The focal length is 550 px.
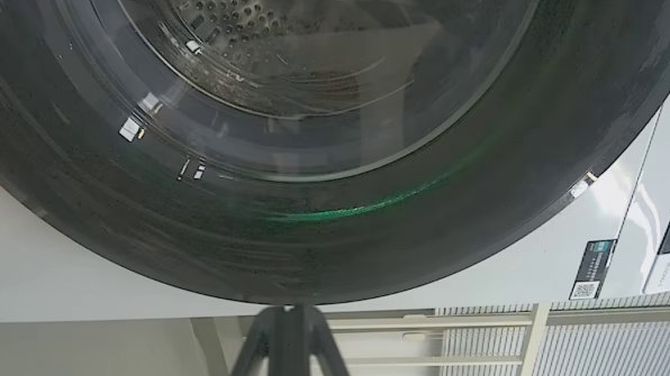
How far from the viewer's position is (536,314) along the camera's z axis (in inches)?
57.24

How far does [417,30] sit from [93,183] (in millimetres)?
232

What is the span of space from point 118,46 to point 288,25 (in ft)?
0.380

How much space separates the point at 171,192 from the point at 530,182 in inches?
9.28

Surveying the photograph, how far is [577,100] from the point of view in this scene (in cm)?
33.7

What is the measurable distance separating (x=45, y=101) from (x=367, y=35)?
208mm

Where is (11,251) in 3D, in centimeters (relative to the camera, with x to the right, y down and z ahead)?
(-26.7, 5.3, 42.9)

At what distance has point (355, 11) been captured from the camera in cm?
36.3

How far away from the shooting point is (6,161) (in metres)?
0.335

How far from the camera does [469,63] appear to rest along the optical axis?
361 mm

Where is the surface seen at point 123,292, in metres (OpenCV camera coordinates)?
(-0.183, 0.091, 0.457)

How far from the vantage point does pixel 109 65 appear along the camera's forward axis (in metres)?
0.365

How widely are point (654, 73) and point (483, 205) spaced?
12.1 cm

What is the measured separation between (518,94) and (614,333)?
4.902 ft

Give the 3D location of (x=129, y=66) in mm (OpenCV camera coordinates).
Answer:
(-140, -83, 371)

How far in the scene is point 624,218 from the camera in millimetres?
420

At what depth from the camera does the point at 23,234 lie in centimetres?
42.1

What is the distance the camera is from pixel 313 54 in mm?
376
